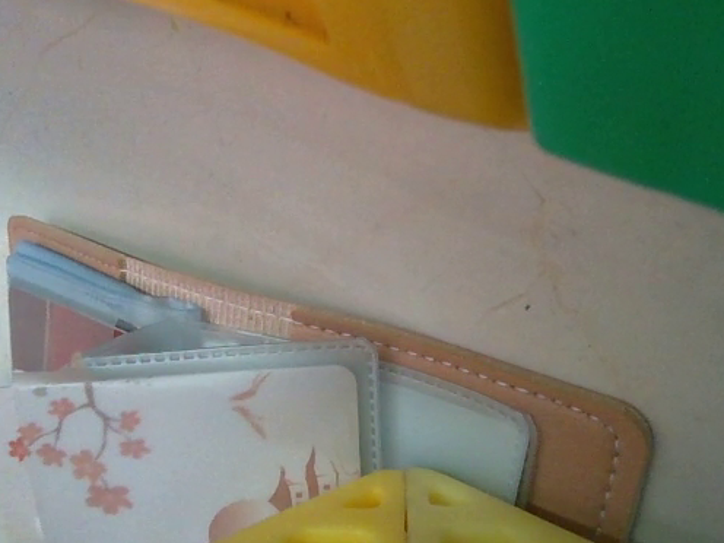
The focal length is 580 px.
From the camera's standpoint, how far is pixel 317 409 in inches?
3.41

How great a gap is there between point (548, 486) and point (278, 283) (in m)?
0.058

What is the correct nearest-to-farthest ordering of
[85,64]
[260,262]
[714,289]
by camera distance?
[714,289], [260,262], [85,64]

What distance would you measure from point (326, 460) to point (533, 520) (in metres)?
0.033

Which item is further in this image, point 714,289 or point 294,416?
point 294,416

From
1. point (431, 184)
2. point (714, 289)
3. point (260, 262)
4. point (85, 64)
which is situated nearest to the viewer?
point (714, 289)

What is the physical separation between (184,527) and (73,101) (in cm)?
10.3

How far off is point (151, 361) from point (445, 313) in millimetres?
45

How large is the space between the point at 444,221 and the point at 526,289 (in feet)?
0.051

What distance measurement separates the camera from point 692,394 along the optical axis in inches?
2.59

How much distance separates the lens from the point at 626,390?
0.071 meters

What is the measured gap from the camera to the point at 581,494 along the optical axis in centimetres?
7.6

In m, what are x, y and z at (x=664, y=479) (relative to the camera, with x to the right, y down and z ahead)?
(0.039, 0.027, 0.070)

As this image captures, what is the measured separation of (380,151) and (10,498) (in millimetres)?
77

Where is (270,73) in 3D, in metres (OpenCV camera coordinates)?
(-0.015, -0.033, 0.099)

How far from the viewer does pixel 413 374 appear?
0.297ft

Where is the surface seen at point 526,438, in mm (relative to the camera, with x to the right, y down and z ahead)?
(24, 24, 80)

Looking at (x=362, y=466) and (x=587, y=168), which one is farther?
(x=362, y=466)

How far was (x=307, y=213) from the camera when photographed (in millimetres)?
100

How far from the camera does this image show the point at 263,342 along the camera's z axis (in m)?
0.106

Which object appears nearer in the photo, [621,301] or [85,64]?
[621,301]

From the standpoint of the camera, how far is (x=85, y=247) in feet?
0.457

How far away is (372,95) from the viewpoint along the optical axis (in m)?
0.087
